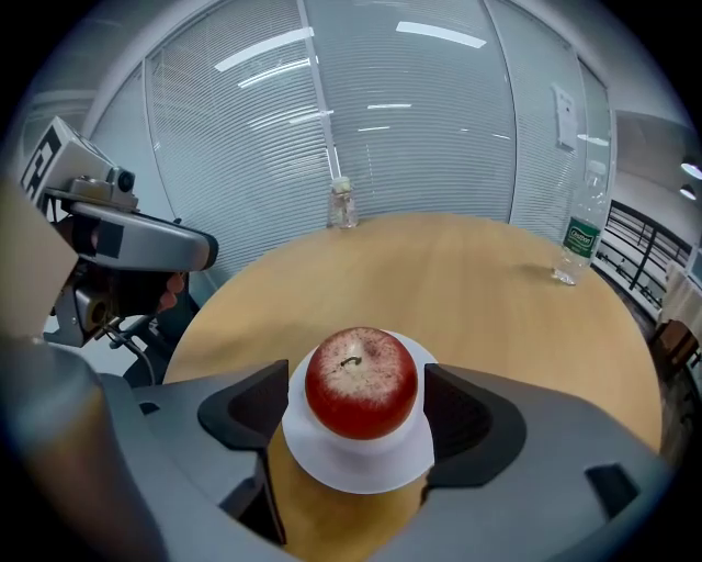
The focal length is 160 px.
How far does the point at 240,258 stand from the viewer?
90.9 cm

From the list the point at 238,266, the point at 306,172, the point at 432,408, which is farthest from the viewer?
the point at 238,266

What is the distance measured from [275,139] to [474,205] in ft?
3.568

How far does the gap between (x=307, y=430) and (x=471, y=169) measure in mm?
1122

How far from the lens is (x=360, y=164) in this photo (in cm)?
67.5

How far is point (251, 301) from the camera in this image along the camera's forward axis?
0.990 ft

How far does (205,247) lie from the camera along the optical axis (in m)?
0.085

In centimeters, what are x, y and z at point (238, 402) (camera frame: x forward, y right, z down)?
(4.3, -3.9, 4.2)

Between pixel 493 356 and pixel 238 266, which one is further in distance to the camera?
pixel 238 266

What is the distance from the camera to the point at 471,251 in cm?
31.4

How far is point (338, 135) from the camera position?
601 millimetres

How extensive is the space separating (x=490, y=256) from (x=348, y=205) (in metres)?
0.462

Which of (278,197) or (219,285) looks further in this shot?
(219,285)

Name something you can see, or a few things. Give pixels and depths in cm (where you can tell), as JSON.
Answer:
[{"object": "apple", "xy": [360, 381], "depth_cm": 6.9}, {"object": "white plate", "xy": [329, 467]}]

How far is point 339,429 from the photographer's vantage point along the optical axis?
7.0 cm

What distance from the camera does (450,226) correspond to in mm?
462

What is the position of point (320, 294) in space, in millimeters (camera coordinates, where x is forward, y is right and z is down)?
(282, -54, 23)

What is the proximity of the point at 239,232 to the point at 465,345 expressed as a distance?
3.518ft
